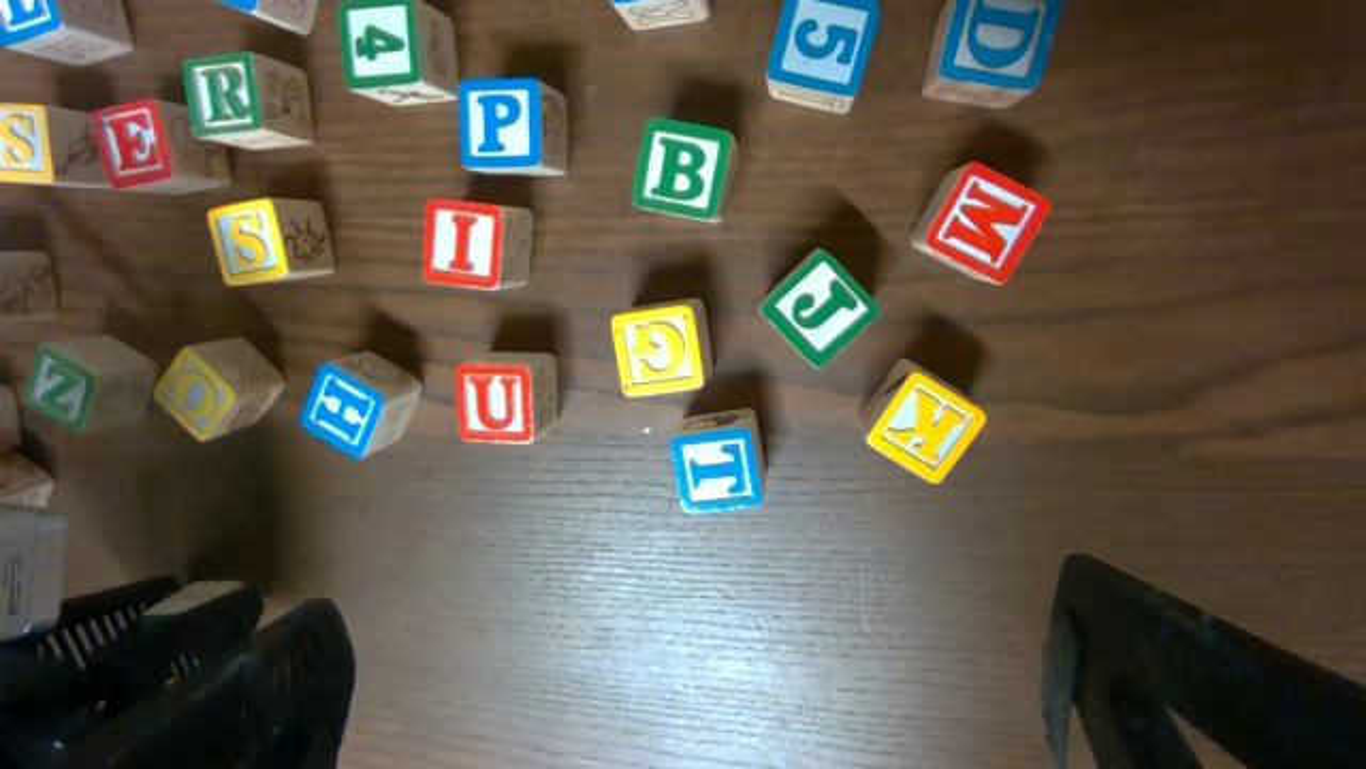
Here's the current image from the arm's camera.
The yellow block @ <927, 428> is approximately 1.2 in in width.
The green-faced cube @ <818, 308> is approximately 1.2 in in width.
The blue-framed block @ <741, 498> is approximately 1.2 in in width.
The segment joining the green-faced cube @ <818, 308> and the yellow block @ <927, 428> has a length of 2.2 in.
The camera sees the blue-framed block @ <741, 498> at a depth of 10.0 in.
